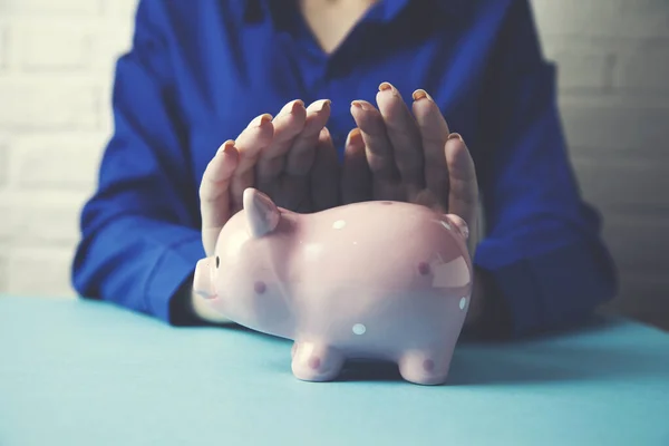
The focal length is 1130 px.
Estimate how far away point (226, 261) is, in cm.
67.2
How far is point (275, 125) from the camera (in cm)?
71.7
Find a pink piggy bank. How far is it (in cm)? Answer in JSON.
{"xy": [346, 284], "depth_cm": 65.1}
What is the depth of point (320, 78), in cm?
97.6
